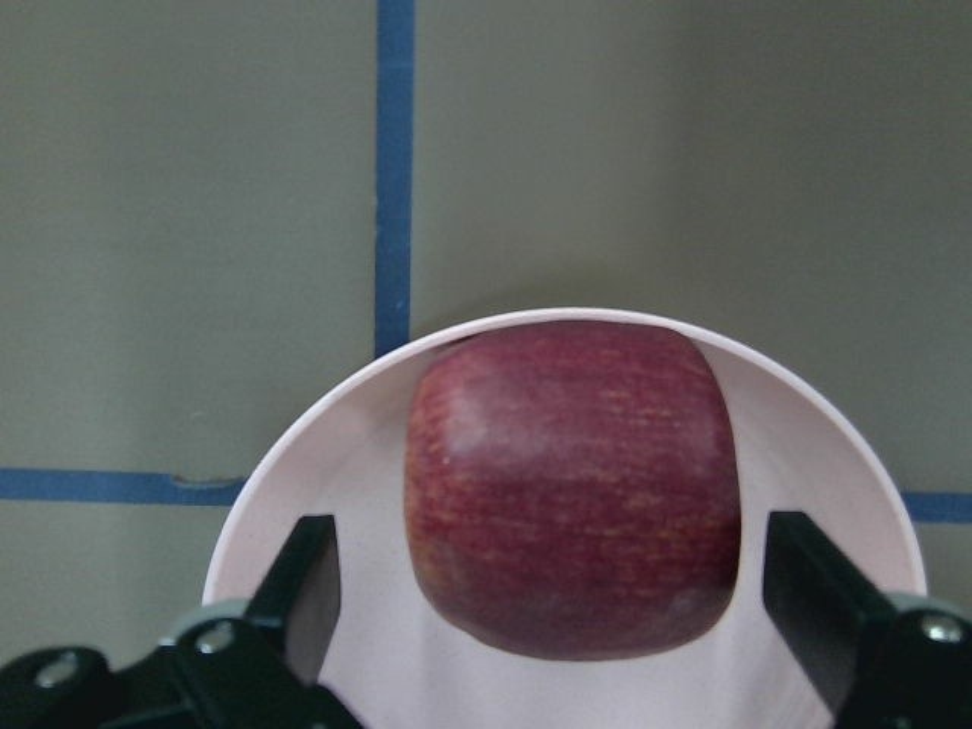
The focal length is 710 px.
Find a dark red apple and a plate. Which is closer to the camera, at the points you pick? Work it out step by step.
Dark red apple: pixel (571, 486), depth ≈ 12.5 cm
Plate: pixel (410, 672), depth ≈ 21.4 cm
Compare the depths: 12.5 < 21.4
Closer to the camera: dark red apple
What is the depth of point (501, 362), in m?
0.138
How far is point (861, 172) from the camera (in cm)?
19.4
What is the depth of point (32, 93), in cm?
18.5
